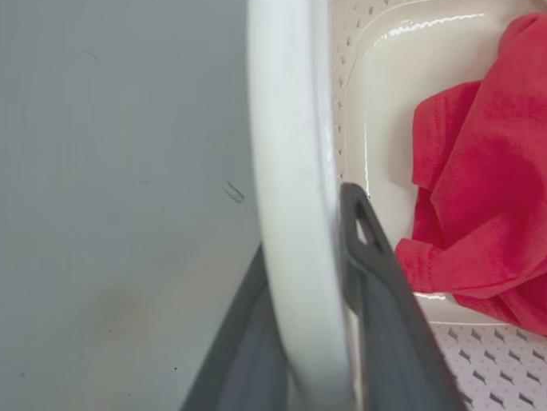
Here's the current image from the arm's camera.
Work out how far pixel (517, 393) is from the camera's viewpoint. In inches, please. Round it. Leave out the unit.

6

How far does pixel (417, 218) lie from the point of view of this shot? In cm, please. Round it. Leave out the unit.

18

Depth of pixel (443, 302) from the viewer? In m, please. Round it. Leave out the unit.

0.18

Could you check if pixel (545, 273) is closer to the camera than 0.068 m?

No

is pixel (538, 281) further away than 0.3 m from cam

No

